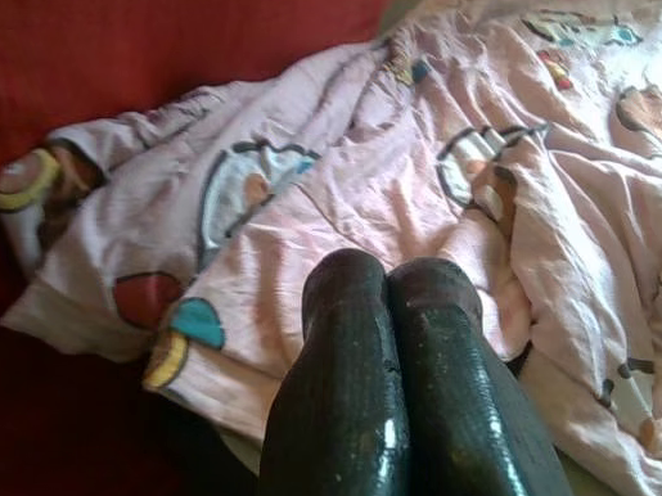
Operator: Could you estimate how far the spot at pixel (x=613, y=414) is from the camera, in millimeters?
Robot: 364 mm, roughly.
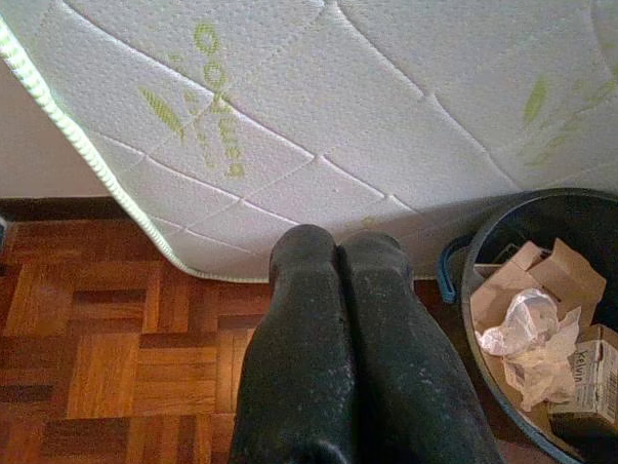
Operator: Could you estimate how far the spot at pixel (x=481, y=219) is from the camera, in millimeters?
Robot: 519 mm, roughly.
